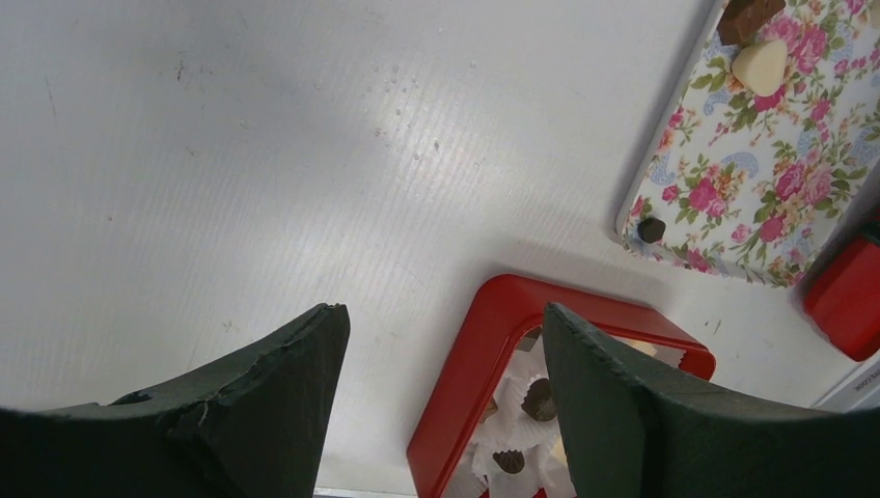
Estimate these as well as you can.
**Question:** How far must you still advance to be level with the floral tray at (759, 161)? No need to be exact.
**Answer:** Something like 7 in.

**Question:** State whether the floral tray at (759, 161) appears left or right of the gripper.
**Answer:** I'd say right.

